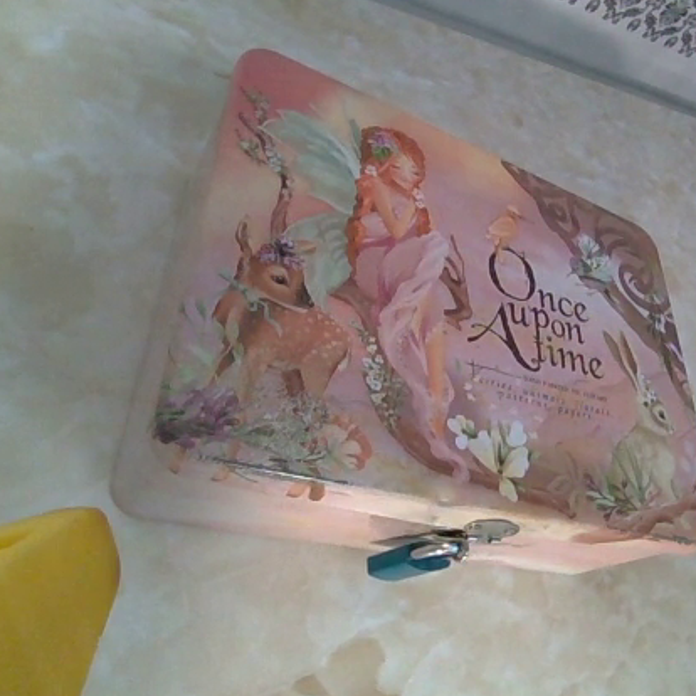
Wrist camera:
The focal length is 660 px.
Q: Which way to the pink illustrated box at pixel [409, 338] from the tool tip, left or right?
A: left
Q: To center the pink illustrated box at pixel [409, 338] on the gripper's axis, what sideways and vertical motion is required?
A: left: 1.2 cm and down: 4.7 cm
